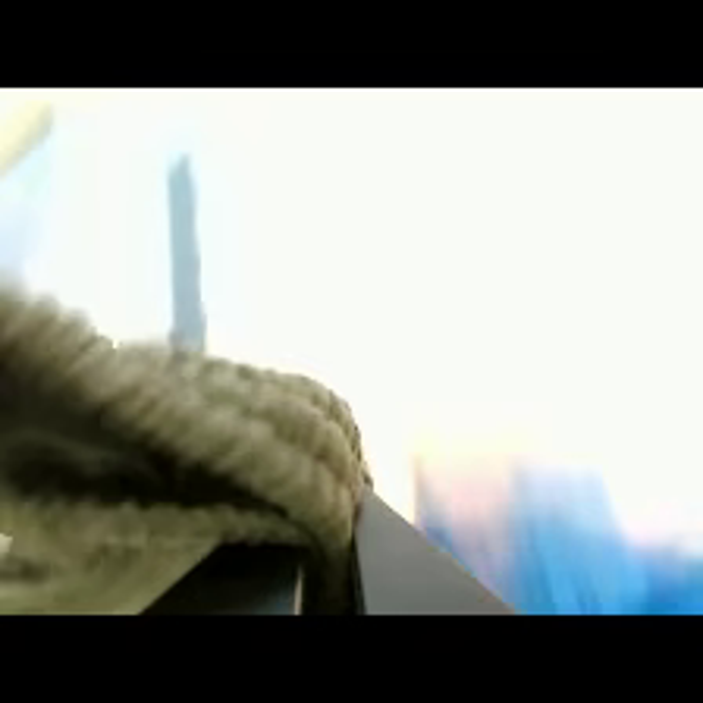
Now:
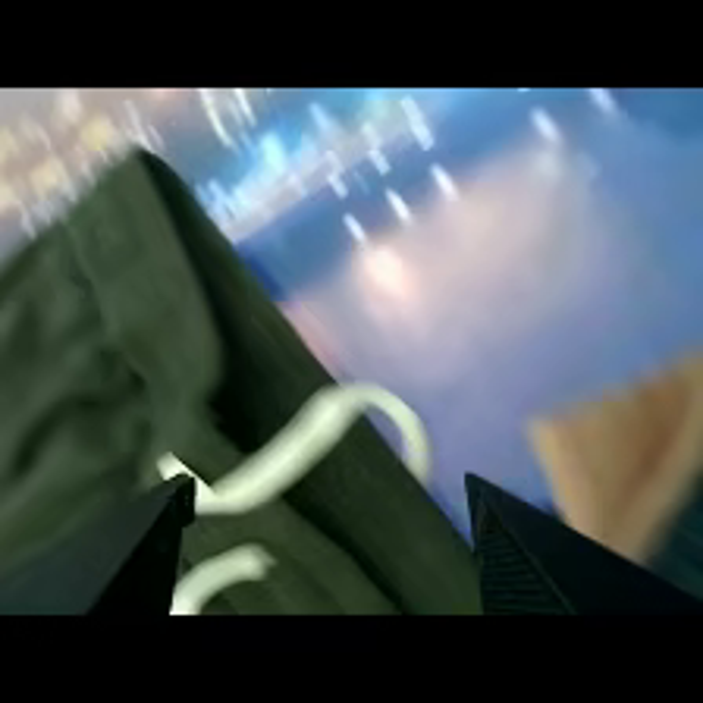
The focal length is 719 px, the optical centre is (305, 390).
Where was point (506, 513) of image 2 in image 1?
on the gripper
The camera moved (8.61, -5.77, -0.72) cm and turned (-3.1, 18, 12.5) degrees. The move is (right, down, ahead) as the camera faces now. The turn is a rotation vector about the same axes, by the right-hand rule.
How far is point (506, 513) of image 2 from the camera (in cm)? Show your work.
Match in image 1: it moves with the camera, so can't triangulate
Depth by eye ≈ 15.6 cm
